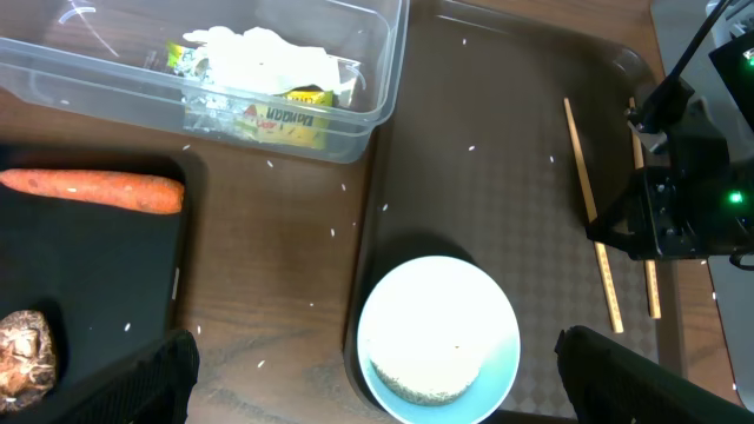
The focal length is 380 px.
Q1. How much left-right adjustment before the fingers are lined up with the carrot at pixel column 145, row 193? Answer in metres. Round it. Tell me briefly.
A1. 0.17 meters left.

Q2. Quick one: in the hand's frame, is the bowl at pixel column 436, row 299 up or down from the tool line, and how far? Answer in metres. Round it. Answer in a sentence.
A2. You'd move 0.13 meters down.

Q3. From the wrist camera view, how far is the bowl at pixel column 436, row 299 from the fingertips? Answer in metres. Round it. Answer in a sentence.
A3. Distance is 0.22 meters.

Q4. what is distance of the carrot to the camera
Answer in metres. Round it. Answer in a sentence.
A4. Its depth is about 0.28 meters.

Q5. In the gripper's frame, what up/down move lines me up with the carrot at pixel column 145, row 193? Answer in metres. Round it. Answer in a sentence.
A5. Move the gripper 0.04 meters down.

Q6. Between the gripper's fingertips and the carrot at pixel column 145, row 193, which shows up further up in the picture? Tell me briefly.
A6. The carrot at pixel column 145, row 193 is further up in the picture.

